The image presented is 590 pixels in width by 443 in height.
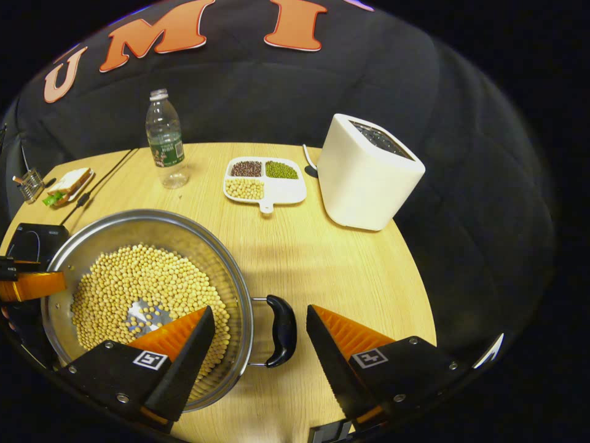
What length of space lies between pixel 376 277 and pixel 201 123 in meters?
0.652

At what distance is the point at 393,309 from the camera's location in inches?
10.19

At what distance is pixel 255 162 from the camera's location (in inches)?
17.47

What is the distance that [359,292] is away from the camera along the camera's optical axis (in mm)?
271

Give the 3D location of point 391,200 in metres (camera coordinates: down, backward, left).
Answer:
(-0.042, -0.313, -0.163)

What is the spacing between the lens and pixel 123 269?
0.581ft

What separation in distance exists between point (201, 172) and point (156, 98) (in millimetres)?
233

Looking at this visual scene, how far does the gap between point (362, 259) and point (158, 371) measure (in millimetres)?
320

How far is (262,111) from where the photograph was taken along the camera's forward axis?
532 millimetres

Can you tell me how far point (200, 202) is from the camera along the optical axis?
0.346m

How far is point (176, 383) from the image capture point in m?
0.047

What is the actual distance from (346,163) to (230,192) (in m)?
0.210

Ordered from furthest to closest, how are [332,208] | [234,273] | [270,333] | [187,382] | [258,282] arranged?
1. [332,208]
2. [258,282]
3. [270,333]
4. [234,273]
5. [187,382]

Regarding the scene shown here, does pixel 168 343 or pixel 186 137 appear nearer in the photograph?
pixel 168 343

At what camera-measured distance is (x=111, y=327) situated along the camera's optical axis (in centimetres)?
12.7

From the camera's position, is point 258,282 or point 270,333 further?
point 258,282

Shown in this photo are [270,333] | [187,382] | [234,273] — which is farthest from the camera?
[270,333]

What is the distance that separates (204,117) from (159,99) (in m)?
0.342

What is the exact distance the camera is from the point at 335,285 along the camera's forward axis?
0.274m

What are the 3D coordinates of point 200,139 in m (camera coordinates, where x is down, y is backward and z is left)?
(-0.316, -0.561, 0.291)

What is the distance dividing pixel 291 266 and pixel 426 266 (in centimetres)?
72.5

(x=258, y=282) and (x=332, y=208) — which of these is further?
(x=332, y=208)

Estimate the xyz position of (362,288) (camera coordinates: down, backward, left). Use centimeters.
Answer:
(10.9, -27.6, -10.5)
